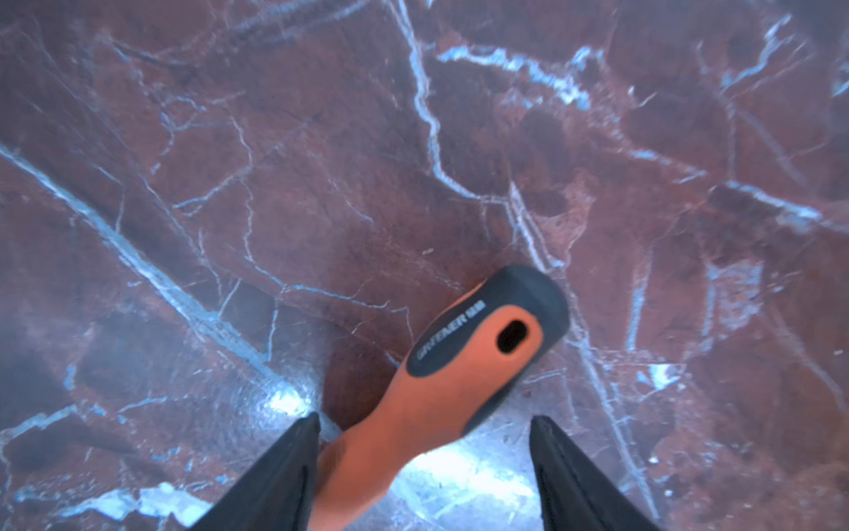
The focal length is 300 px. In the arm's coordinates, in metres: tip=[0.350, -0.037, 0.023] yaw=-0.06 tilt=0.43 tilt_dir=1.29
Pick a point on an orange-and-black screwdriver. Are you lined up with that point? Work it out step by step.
Orange-and-black screwdriver: at (459, 381)
Spot straight below the gripper: (422, 432)
Error right in the picture ≈ 0.009 m
Error up in the picture ≈ 0.023 m
Picture right, in the arm's axes = (cos(yaw), sin(yaw)) = (cos(-0.06), sin(-0.06)) = (0.998, -0.060)
Picture up, in the arm's axes = (-sin(yaw), cos(yaw)) = (0.060, 0.998)
Move = error right * picture right + error up * picture up = 0.009 * (0.998, -0.060) + 0.023 * (0.060, 0.998) = (0.010, 0.022) m
New position = tip + move = (0.350, -0.037) + (0.010, 0.022) = (0.360, -0.015) m
Length of the move = sqrt(0.010^2 + 0.022^2) = 0.024 m
Lined up (within 0.02 m)? 0.024 >= 0.02, so no
